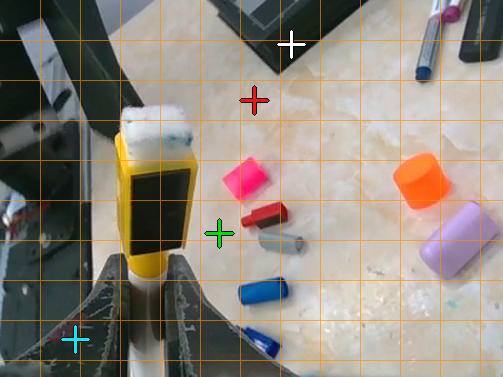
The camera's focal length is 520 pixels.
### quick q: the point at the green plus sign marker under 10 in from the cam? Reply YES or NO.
NO

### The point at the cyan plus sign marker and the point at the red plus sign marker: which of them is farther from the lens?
point at the red plus sign marker

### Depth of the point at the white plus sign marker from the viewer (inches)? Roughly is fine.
19

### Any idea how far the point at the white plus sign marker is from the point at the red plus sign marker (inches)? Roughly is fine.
2

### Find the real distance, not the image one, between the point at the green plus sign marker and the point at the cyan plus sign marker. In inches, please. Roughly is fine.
13

